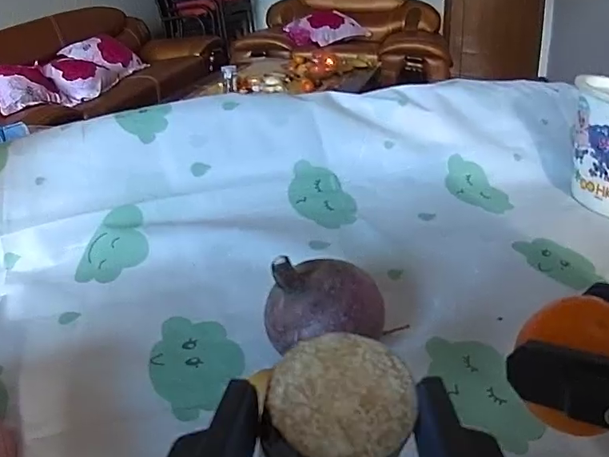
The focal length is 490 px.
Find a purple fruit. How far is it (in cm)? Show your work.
Location: (319, 296)
Endpoints: (265, 304), (384, 304)
Size in the image = 384 − 265 = 119 px
Real size ≈ 4.9 cm
Distance from the camera = focal length × real size ÷ size in the image = 490 × 4.9 ÷ 119 = 20.2 cm
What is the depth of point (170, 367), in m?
0.21
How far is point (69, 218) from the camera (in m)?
0.30
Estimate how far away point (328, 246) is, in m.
0.29
